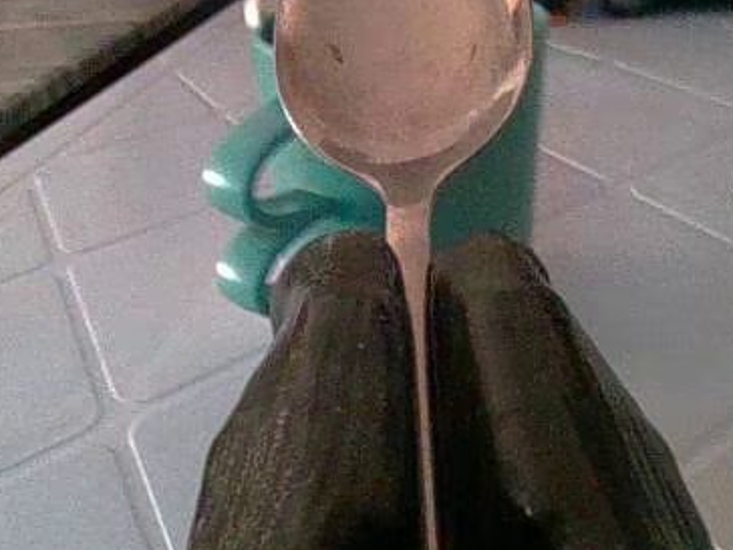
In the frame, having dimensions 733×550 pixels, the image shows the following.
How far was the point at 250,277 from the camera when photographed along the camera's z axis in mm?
198

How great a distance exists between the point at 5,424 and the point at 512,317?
0.198 metres

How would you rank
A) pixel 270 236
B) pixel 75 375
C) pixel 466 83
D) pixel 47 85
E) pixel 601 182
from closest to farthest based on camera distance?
pixel 466 83, pixel 270 236, pixel 75 375, pixel 601 182, pixel 47 85

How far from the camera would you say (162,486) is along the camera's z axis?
206 mm

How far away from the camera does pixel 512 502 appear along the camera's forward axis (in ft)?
0.201

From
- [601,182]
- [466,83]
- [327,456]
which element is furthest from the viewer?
[601,182]

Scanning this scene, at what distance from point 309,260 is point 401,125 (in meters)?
0.040

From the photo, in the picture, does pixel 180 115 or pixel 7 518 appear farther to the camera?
pixel 180 115

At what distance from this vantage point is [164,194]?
35.5cm

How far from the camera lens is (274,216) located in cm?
18.4

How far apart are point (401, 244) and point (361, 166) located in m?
0.015

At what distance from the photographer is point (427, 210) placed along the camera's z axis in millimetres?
121

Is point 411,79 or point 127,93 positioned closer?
point 411,79

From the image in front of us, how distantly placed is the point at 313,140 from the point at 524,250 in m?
0.043

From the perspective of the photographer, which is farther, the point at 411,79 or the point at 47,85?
the point at 47,85

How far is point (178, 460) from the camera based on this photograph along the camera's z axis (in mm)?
213

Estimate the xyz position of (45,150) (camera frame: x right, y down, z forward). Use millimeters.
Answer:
(-165, -64, 413)

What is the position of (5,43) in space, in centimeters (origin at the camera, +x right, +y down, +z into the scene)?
(-27.2, -17.4, 59.9)

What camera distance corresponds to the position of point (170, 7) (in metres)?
0.674

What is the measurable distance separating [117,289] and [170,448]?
0.294ft

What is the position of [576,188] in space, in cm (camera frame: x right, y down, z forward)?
(8.5, -3.5, 33.4)

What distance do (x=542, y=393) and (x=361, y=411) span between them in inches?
0.58

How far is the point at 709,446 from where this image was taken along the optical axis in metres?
0.206
